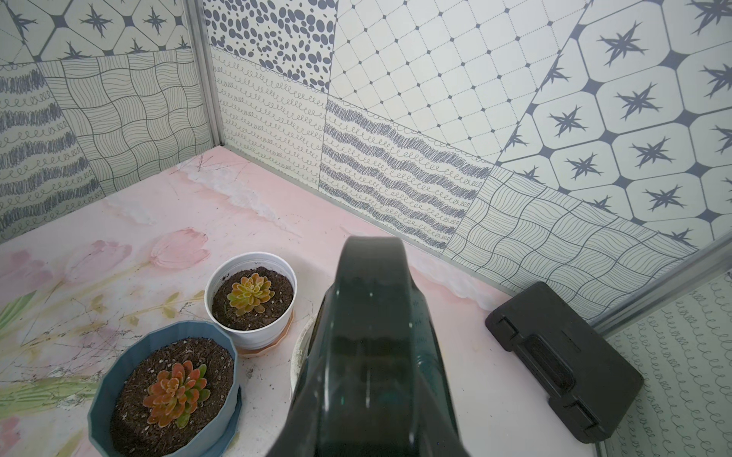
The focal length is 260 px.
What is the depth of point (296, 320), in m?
0.493
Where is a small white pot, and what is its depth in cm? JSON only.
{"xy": [248, 338], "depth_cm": 36.2}
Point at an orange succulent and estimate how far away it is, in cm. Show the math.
Location: (174, 397)
Edges: (157, 378), (195, 409)
Span in the image = √((195 − 157)² + (409 − 378)²) = 49 px
Actual span ≈ 5.7 cm
Depth = focal length × actual span ÷ span in the image = 260 × 5.7 ÷ 49 = 30.2 cm
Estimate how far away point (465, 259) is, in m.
0.697
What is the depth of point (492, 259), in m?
0.663
